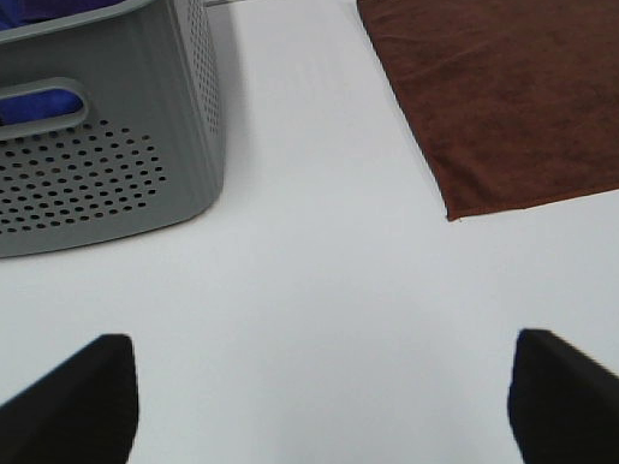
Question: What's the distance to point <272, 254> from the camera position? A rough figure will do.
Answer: approximately 452 mm

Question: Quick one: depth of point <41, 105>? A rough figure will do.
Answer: approximately 368 mm

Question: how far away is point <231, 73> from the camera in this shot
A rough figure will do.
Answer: approximately 597 mm

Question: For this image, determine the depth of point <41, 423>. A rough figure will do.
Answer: approximately 85 mm

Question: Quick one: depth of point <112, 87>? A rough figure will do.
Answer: approximately 356 mm

